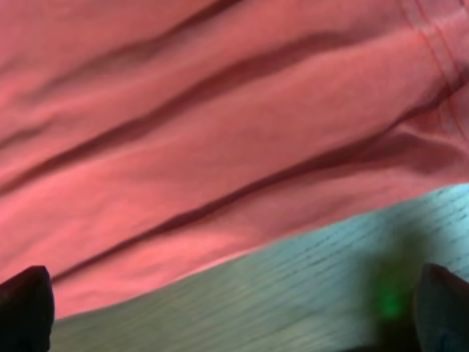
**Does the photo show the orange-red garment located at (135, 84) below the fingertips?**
no

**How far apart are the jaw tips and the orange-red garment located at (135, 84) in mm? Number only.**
162

